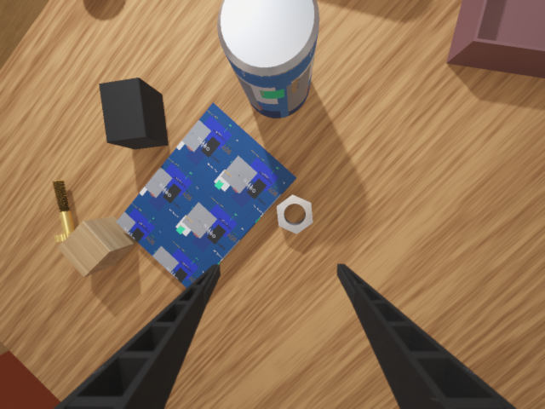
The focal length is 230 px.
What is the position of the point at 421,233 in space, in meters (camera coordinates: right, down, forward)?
(0.172, 0.034, 0.267)

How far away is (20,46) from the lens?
29.8 cm

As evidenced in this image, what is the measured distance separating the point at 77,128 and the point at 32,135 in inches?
2.58

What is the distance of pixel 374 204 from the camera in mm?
270

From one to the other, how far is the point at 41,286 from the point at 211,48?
0.389 metres

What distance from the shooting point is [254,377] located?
0.298 meters

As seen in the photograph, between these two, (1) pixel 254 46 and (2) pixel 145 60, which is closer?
(1) pixel 254 46

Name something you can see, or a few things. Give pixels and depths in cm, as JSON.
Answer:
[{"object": "bolt", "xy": [64, 210], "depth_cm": 28.8}, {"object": "book", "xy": [205, 197], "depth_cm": 26.8}, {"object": "block", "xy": [96, 245], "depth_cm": 25.6}, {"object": "can", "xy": [271, 50], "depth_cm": 16.3}, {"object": "nut", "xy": [295, 227], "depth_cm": 26.0}, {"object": "box", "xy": [133, 114], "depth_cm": 24.3}]

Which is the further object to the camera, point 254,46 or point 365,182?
point 365,182

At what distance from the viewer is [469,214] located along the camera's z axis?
0.261m

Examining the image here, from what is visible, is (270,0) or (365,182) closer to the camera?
(270,0)

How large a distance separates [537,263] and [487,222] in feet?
0.231

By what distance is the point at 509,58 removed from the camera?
22.7cm

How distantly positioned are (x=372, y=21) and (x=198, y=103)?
218mm

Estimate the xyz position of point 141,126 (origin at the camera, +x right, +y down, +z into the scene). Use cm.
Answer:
(-13.7, -8.2, 24.3)

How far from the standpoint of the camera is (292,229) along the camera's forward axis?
0.260 metres

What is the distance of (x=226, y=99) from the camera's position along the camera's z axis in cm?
27.8

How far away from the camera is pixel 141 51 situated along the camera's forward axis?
0.284m
